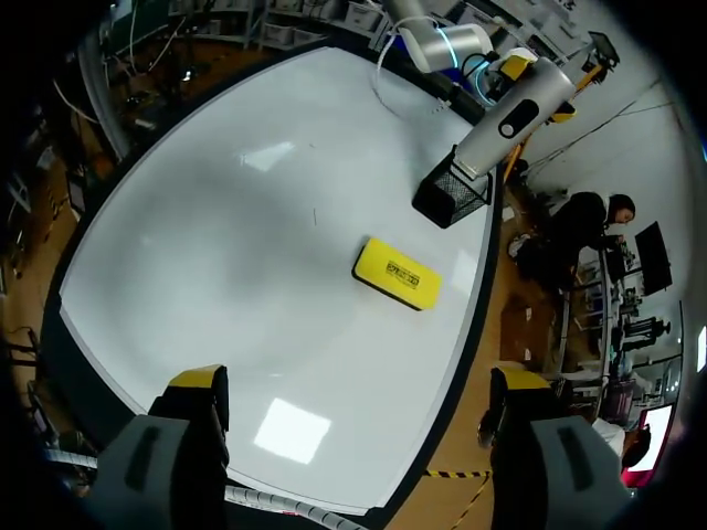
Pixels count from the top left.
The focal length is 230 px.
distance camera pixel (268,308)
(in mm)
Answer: 239mm
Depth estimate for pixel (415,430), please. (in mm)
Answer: 252mm
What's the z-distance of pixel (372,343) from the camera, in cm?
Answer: 26.7cm
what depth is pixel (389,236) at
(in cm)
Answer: 31.4cm
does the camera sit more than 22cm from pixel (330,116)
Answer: yes
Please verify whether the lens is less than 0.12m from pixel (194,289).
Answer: no
